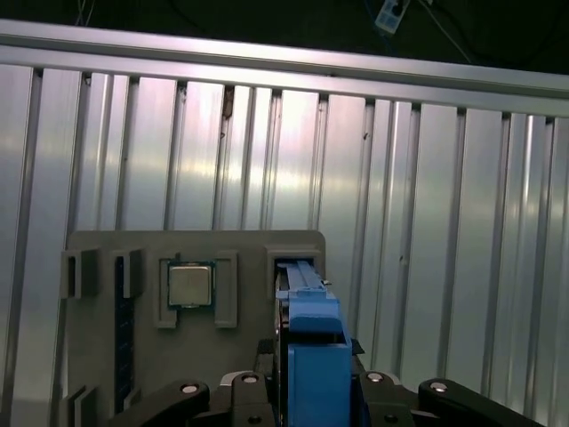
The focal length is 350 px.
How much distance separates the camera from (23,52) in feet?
0.955

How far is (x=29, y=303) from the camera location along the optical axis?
0.287 m

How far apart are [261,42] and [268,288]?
3.498ft

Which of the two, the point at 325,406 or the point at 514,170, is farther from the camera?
the point at 514,170

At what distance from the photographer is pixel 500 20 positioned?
1173mm

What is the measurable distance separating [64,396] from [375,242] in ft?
0.949

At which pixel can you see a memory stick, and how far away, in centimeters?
[120,330], 26.3 centimeters

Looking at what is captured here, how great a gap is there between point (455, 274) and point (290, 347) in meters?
0.231

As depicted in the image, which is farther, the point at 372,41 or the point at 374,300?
the point at 372,41

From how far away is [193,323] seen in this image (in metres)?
0.283

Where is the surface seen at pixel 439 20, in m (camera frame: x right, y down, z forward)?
(0.521, -0.659, 1.160)

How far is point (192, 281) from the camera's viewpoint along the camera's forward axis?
0.271m

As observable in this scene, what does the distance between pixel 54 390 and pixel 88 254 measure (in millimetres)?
121

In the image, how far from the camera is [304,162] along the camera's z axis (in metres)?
0.297

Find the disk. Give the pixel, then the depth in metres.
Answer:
(316,357), 0.116 metres

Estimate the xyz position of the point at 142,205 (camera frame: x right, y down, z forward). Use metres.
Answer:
(-0.117, -0.011, 0.292)

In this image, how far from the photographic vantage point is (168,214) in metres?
0.292

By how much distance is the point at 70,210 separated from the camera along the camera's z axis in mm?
291

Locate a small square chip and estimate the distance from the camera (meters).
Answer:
[188,285], 0.271 meters

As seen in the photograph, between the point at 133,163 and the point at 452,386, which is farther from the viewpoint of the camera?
the point at 133,163
